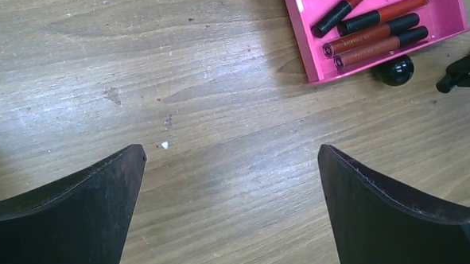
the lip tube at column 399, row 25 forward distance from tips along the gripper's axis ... 0.165m
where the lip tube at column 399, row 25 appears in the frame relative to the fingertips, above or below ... above
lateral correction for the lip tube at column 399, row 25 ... right
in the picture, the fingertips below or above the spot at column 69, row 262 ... above
